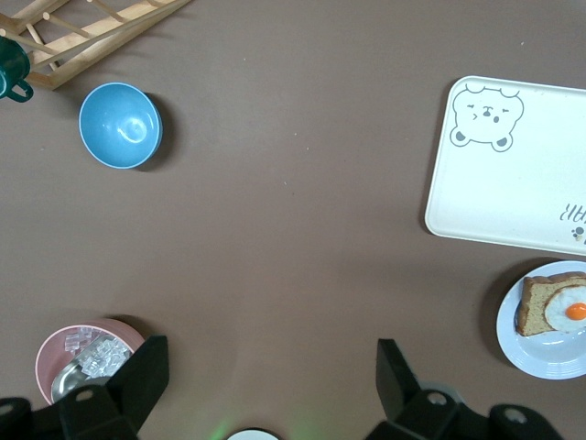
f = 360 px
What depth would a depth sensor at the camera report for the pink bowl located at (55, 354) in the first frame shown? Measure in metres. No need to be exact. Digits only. 0.66
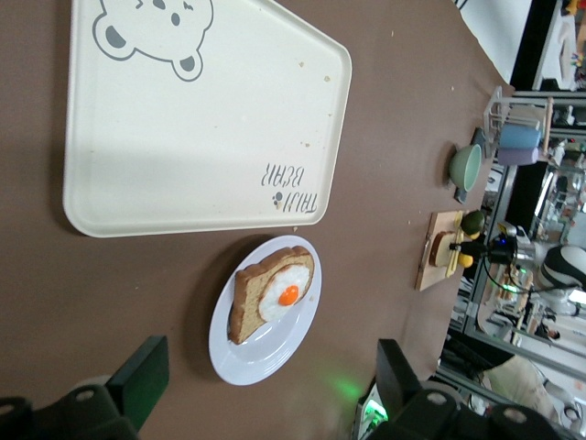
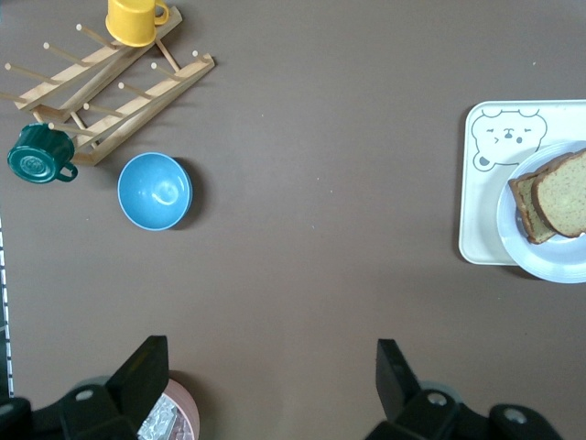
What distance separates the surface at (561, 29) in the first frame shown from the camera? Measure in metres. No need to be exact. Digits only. 0.55
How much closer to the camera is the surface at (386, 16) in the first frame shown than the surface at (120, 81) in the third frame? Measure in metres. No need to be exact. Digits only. 0.09
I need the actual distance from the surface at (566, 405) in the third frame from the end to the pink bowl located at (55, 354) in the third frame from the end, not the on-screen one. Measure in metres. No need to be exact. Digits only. 0.97
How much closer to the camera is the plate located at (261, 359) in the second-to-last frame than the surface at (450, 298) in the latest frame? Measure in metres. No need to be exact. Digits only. 0.10
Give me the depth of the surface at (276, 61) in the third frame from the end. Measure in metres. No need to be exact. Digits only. 0.59
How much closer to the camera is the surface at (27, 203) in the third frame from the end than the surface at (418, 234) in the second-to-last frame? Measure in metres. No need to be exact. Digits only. 0.31
